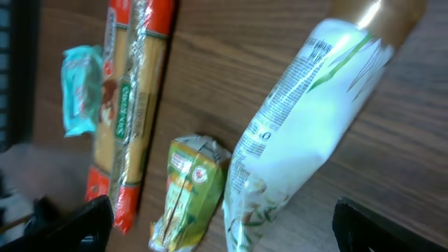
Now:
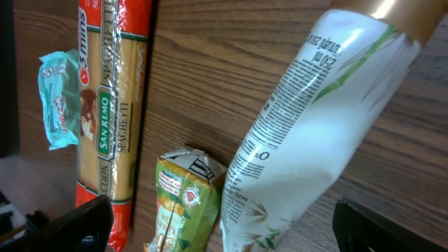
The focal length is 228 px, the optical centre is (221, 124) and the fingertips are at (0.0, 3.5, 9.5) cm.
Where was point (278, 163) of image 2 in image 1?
[277, 143]
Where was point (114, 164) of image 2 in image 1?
[128, 148]
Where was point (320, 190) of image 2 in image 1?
[312, 169]
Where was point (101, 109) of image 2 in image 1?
[121, 97]
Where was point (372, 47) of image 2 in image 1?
[355, 48]
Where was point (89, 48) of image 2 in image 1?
[115, 43]
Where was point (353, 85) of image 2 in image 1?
[340, 77]
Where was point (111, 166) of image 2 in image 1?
[126, 150]
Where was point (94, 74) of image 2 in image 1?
[118, 66]
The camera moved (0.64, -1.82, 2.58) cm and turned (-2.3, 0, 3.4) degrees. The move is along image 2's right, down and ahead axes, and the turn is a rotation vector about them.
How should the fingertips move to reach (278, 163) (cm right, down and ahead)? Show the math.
Same point in image 1: (277, 143)
Lens distortion: small
Corrected for the turn = (277, 143) rotated by (2.3, 0, -3.4) degrees = (278, 130)
Disparity in y = 130 - 163 = -33 px
Pixels from centre = 130 - 124 = 6 px
Depth = (focal length * move down - pixels from centre * move ahead) / disparity = (228 * (-1.82) - 6 * 2.58) / (-33) = (-414.96 - 15.48) / (-33) = -430.44 / (-33) = 13.0 cm
Right of the camera = (x - centre x) * depth / focal length = (278 - 221) * 13.0 / 228 = 3.2 cm
Down from the camera = (y - centre y) * depth / focal length = (163 - 124) * 13.0 / 228 = 2.2 cm
From the fingertips = (right, down, depth) - fingertips = (3.2, 2.2, 13.0) - (0.0, 3.5, 9.5) = (3.2, -1.3, 3.5) cm
Is that point where the fingertips would close? no
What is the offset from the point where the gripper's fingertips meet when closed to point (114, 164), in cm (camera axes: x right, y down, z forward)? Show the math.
Same point in image 1: (128, 148)
Lens distortion: small
Corrected for the turn = (128, 148) rotated by (2.3, 0, -3.4) degrees = (130, 144)
Disparity in y = 144 - 164 = -20 px
Pixels from centre = 144 - 124 = 20 px
Depth = (focal length * move down - pixels from centre * move ahead) / disparity = (228 * (-1.82) - 20 * 2.58) / (-20) = (-414.96 - 51.6) / (-20) = -466.56 / (-20) = 23.3 cm
Right of the camera = (x - centre x) * depth / focal length = (114 - 221) * 23.3 / 228 = -10.9 cm
Down from the camera = (y - centre y) * depth / focal length = (164 - 124) * 23.3 / 228 = 4.1 cm
From the fingertips = (right, down, depth) - fingertips = (-10.9, 4.1, 23.3) - (0.0, 3.5, 9.5) = (-10.9, 0.6, 13.8) cm
Is that point where the fingertips would close? no
